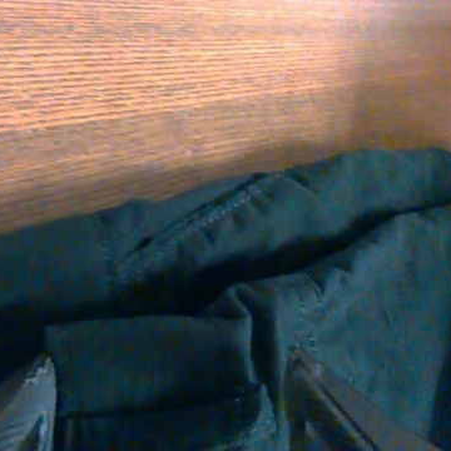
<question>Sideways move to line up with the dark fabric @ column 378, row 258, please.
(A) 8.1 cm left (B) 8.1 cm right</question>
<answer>B</answer>
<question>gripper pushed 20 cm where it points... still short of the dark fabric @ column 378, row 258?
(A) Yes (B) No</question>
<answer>B</answer>
